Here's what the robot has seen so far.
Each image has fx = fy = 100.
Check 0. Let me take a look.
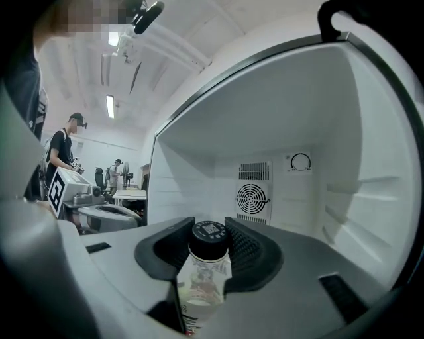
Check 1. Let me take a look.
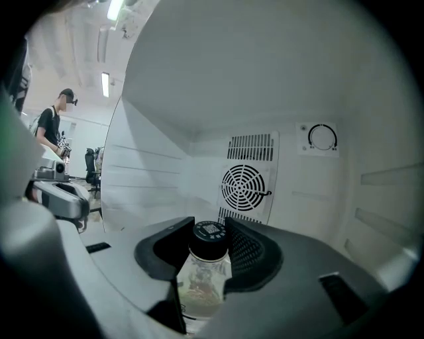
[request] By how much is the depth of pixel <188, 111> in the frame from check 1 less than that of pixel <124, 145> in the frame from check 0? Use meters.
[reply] 3.043
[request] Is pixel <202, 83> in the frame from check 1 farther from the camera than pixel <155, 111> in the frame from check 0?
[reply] No
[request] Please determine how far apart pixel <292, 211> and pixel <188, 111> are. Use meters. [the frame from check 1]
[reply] 0.252
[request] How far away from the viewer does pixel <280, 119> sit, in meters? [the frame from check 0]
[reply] 0.125
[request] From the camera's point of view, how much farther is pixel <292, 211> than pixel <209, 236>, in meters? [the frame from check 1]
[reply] 0.047
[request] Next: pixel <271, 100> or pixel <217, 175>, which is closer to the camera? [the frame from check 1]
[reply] pixel <271, 100>
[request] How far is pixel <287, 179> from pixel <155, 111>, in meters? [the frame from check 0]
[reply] 3.847
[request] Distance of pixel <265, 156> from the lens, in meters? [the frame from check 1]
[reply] 0.159
